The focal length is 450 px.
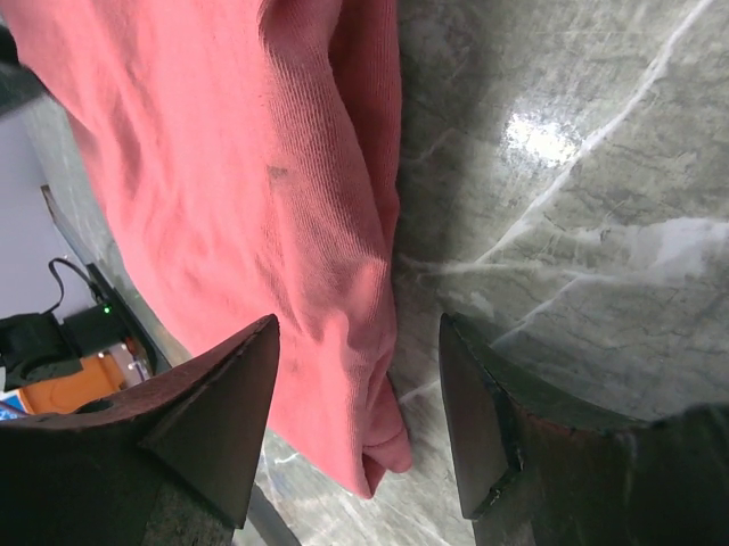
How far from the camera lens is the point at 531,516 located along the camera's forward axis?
66mm

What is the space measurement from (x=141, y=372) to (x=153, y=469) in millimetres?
665

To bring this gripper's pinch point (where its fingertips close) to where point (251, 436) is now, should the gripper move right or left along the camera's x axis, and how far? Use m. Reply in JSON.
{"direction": "left", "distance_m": 0.027}

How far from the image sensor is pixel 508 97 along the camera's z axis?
0.339 feet

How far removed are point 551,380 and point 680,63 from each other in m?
0.084

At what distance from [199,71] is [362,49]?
0.276 ft

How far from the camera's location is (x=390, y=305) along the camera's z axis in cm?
14.8

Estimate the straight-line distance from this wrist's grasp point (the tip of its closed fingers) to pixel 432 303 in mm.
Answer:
26

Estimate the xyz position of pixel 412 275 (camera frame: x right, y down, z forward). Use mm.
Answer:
(13, 2, 153)

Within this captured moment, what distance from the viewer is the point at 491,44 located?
0.101 m

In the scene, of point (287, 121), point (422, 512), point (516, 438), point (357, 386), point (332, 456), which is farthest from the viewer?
point (422, 512)

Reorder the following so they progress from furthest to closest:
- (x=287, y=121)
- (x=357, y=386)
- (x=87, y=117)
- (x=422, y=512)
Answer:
1. (x=87, y=117)
2. (x=422, y=512)
3. (x=357, y=386)
4. (x=287, y=121)

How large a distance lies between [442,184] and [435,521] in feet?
0.543

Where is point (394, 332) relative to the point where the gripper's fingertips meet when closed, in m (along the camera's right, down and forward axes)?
(0.013, 0.004, 0.010)

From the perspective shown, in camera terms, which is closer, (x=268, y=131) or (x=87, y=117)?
(x=268, y=131)

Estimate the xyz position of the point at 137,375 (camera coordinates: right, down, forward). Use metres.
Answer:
(-0.368, 0.164, 0.693)

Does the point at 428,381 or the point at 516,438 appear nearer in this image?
the point at 516,438

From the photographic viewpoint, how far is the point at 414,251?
148 millimetres

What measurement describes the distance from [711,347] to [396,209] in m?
0.083

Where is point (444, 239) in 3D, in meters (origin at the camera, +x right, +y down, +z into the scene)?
(0.022, -0.009, 0.136)

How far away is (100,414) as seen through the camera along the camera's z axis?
6.9 centimetres

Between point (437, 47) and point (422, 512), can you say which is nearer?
point (437, 47)

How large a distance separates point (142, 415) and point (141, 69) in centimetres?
18.3

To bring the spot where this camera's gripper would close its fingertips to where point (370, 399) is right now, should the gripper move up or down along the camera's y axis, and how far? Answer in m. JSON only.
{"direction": "down", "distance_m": 0.029}

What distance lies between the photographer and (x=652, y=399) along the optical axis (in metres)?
0.107

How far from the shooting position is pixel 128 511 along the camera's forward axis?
0.063m

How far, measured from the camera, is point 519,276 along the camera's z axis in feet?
0.397
